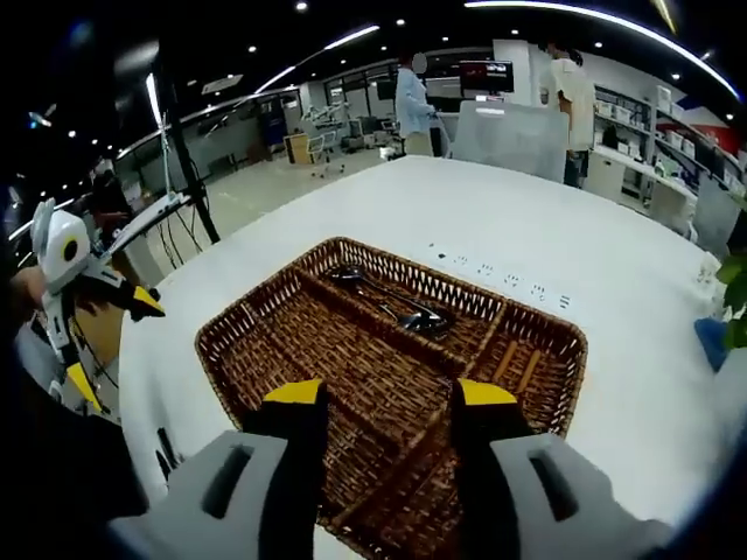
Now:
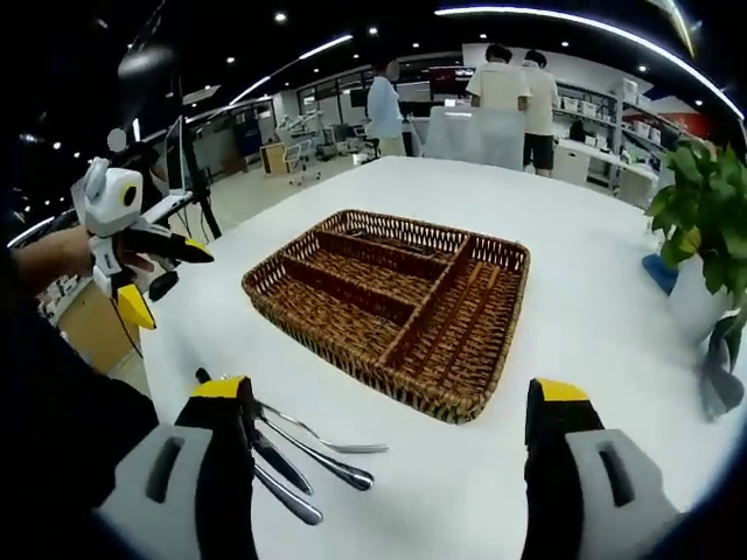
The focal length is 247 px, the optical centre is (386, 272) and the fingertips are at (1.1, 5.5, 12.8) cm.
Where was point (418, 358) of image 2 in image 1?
[400, 496]
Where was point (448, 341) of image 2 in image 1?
[445, 475]
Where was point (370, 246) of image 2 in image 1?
[358, 310]
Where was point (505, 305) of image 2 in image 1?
[540, 419]
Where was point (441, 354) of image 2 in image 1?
[432, 493]
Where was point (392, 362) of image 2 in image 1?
[367, 507]
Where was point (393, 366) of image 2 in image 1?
[368, 510]
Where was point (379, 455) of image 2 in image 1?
out of view
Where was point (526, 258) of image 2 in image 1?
[581, 345]
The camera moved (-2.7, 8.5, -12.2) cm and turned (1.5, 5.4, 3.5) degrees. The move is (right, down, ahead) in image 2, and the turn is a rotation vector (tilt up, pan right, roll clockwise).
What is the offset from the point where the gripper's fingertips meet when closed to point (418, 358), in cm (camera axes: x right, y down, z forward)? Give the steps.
Match in image 1: (400, 496)
Lens distortion: too large to triangulate
Estimated depth ~ 25.0 cm
Right of the camera ~ 3.4 cm
Down from the camera ~ 9.3 cm
From the fingertips = (right, down, depth) - fingertips = (3.4, 9.3, 25.0) - (1.1, 5.5, 12.8) = (2.3, 3.8, 12.2) cm
Between the fingers? no
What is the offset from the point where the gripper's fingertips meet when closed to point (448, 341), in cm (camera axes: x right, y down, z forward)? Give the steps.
Match in image 1: (445, 475)
Lens distortion: too large to triangulate
Estimated depth ~ 26.2 cm
Right of the camera ~ 6.9 cm
Down from the camera ~ 7.8 cm
From the fingertips = (right, down, depth) - fingertips = (6.9, 7.8, 26.2) - (1.1, 5.5, 12.8) = (5.8, 2.3, 13.4) cm
Between the fingers? no
